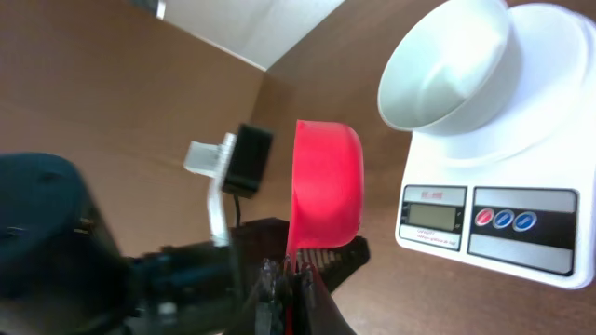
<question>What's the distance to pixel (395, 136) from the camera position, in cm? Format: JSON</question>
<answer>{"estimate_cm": 38.5}</answer>
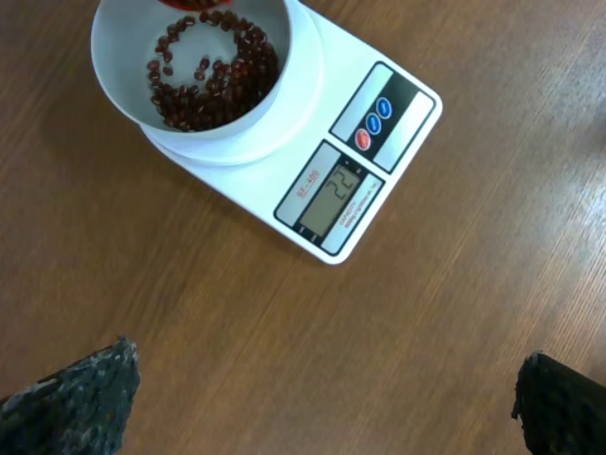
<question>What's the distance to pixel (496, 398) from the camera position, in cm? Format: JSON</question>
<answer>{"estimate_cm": 29.2}</answer>
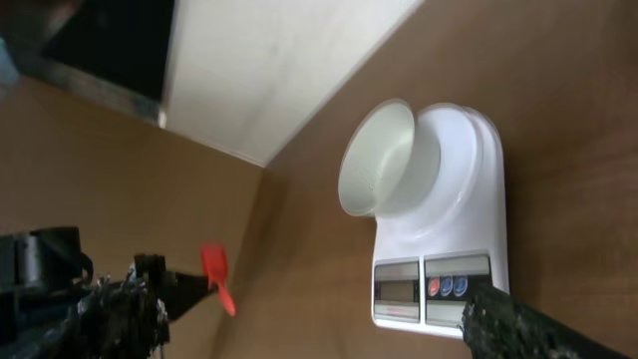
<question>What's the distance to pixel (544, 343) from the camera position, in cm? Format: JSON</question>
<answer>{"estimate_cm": 6.4}</answer>
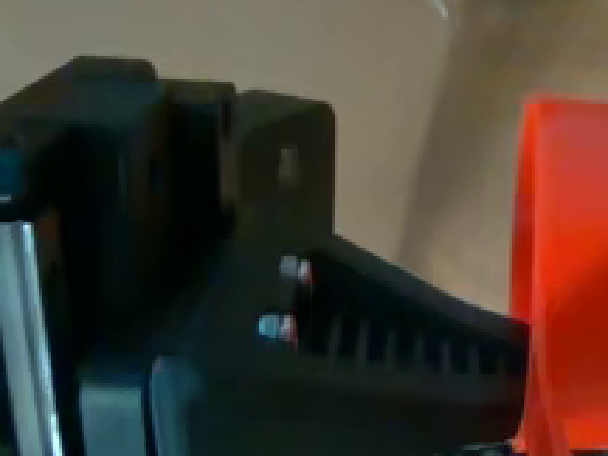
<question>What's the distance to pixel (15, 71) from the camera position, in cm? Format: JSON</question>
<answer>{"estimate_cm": 81.3}</answer>
